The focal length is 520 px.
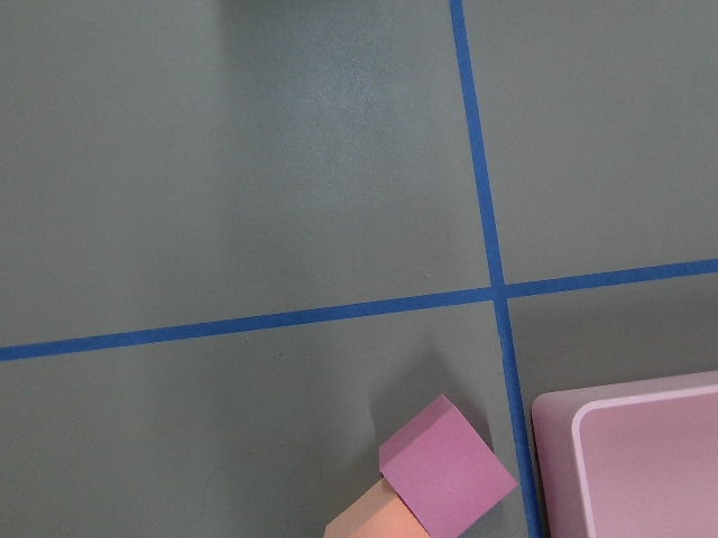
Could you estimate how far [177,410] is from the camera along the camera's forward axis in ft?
1.251

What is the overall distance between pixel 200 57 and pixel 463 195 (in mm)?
235

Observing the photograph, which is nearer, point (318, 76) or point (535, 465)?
point (535, 465)

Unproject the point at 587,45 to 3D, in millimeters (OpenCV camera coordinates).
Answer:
(180, -175, 407)

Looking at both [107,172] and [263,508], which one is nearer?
[263,508]

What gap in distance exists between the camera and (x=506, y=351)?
0.379 meters

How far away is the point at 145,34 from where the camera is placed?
414 mm

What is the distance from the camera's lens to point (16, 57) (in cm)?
41.4

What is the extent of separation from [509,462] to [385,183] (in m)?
0.225

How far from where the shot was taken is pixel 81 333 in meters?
0.386

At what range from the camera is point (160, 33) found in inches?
16.27

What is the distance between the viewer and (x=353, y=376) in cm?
37.7

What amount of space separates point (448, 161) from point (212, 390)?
24.7 cm

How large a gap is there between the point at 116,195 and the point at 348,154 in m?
0.182

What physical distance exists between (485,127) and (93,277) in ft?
1.050

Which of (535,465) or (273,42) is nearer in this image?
(535,465)

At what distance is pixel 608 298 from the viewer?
1.258ft

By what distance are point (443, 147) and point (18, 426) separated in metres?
0.378

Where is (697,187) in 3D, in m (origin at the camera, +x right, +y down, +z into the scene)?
(0.257, -0.061, 0.393)

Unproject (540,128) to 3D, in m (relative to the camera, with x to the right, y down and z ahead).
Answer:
(0.139, -0.107, 0.398)

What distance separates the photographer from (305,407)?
0.376 m
